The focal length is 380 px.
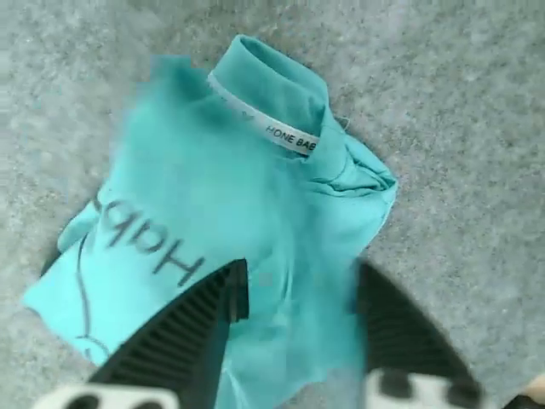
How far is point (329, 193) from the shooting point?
0.17 meters

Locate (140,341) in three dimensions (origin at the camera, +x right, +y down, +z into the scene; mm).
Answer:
(-31, 32, 90)

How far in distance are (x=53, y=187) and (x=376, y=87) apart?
16.9 centimetres

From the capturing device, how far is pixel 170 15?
0.18m

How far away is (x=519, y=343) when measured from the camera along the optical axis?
0.21 meters

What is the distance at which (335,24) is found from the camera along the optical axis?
0.18 m

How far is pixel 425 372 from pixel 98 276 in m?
0.14

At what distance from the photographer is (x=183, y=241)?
16.4 centimetres

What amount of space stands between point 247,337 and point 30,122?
153 millimetres

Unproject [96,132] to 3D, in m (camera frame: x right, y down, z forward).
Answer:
(-0.086, -0.036, 0.191)

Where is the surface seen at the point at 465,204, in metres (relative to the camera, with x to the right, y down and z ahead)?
(0.098, 0.000, 0.195)

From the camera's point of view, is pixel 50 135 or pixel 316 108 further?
pixel 50 135

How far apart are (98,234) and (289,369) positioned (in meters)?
0.12

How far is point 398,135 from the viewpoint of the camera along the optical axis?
0.621 ft

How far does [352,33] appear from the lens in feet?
0.59

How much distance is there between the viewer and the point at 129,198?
6.28 inches

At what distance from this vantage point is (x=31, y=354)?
21.6 cm

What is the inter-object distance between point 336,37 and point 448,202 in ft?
0.32

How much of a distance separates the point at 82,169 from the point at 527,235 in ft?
0.75

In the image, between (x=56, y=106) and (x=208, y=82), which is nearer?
(x=208, y=82)

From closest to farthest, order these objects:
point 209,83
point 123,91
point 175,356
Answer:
point 175,356, point 209,83, point 123,91

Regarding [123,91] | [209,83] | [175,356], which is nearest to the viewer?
[175,356]

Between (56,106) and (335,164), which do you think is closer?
(335,164)
